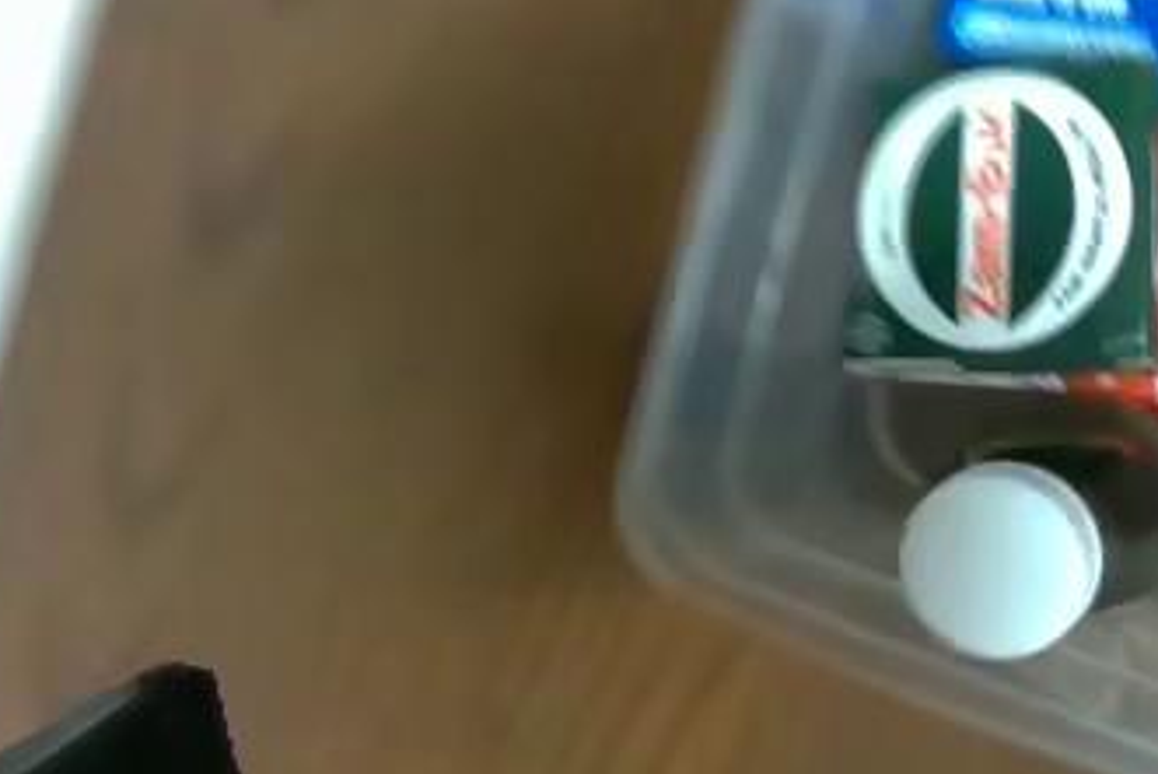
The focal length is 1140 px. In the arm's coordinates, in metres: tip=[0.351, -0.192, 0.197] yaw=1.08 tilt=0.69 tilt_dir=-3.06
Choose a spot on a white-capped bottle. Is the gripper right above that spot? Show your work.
White-capped bottle: at (1002, 558)
Going straight down, the gripper lands at: (974, 590)
Error right in the picture ≈ 0.004 m
Error up in the picture ≈ 0.005 m
Picture right, in the arm's axes = (cos(yaw), sin(yaw)) = (cos(1.08), sin(1.08)) = (0.471, 0.882)
Picture up, in the arm's axes = (-sin(yaw), cos(yaw)) = (-0.882, 0.471)
Move = error right × picture right + error up × picture up = 0.004 × (0.471, 0.882) + 0.005 × (-0.882, 0.471) = (-0.003, 0.006) m
Target = tip + move = (0.351, -0.192) + (-0.003, 0.006) = (0.348, -0.186) m
Distance to move = √((-0.003)² + 0.006²) = 0.007 m
Lined up (within 0.02 m)? 0.007 < 0.02, so yes
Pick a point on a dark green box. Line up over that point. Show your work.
Dark green box: at (1016, 211)
Going straight down, the gripper lands at: (974, 590)
Error right in the picture ≈ -0.001 m
Error up in the picture ≈ 0.069 m
Picture right, in the arm's axes = (cos(yaw), sin(yaw)) = (cos(1.08), sin(1.08)) = (0.471, 0.882)
Picture up, in the arm's axes = (-sin(yaw), cos(yaw)) = (-0.882, 0.471)
Move = error right × picture right + error up × picture up = -0.001 × (0.471, 0.882) + 0.069 × (-0.882, 0.471) = (-0.061, 0.032) m
Target = tip + move = (0.351, -0.192) + (-0.061, 0.032) = (0.290, -0.160) m
Distance to move = √((-0.061)² + 0.032²) = 0.069 m
Already lined up (within 0.02 m)? 0.069 ≥ 0.02, so no
